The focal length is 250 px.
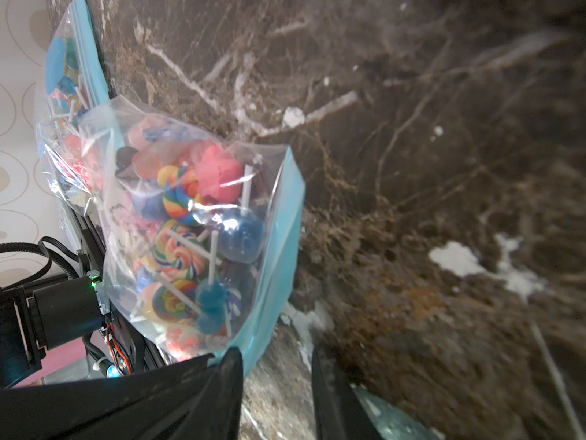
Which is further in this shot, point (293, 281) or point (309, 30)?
point (293, 281)

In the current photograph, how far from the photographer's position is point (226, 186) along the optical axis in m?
0.104

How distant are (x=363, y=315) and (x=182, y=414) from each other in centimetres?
7.8

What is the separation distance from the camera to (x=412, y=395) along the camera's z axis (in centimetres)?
7.8

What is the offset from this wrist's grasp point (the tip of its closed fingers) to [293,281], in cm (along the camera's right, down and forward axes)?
(0.6, -2.7, 0.6)

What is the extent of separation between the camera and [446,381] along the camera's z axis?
0.234ft

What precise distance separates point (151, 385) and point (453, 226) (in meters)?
0.113

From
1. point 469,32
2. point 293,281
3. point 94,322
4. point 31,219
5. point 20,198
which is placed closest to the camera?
point 469,32

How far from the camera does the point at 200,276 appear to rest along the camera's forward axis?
11.4cm

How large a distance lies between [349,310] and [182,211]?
8.3 cm

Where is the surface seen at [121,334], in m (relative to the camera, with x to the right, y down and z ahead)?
(-0.189, 0.118, 0.258)

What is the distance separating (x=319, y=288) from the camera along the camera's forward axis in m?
0.093

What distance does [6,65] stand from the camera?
32.8 centimetres

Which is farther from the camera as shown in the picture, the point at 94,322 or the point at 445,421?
the point at 94,322

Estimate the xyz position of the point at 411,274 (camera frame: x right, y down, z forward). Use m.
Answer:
(0.033, 0.014, 0.072)

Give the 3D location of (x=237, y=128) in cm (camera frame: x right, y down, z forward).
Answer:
(-2.4, -3.7, 10.6)

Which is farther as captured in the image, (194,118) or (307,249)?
(194,118)

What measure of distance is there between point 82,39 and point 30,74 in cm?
27.6

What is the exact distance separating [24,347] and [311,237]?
0.330 metres

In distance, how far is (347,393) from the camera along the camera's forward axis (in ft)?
0.235

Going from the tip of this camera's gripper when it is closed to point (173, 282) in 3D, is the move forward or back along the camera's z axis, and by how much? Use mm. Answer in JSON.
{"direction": "forward", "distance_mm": 24}

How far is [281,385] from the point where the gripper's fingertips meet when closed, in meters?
0.031

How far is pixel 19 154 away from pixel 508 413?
0.626 m

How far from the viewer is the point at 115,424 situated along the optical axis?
0.255ft

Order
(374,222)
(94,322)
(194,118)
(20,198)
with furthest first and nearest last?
(20,198) > (94,322) > (194,118) > (374,222)

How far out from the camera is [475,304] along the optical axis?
6.4 centimetres

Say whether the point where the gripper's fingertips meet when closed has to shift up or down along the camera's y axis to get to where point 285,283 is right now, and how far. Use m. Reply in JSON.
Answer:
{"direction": "up", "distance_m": 0.026}
